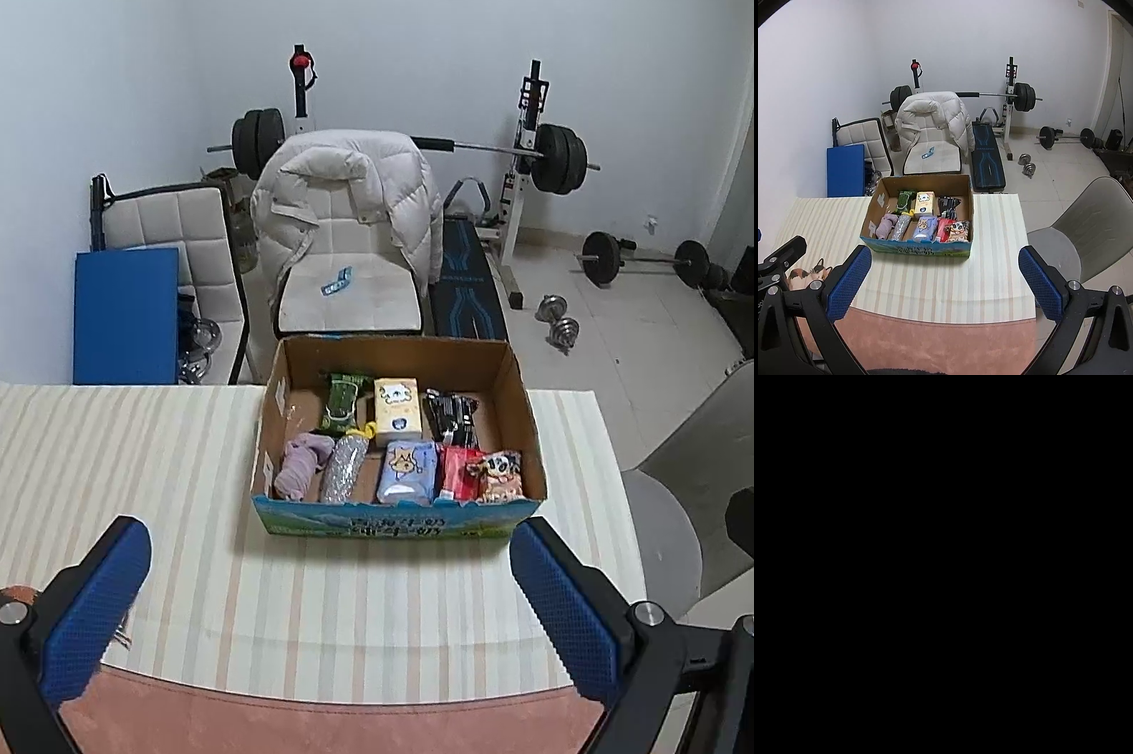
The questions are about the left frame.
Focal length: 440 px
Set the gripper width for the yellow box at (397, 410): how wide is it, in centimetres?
~6.2 centimetres.
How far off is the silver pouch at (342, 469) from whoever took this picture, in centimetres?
~51.3 centimetres.
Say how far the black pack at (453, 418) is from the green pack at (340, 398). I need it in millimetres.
~152 millimetres.
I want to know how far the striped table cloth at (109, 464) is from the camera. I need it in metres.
~0.588 metres.
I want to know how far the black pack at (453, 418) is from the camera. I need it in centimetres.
~56.8 centimetres.
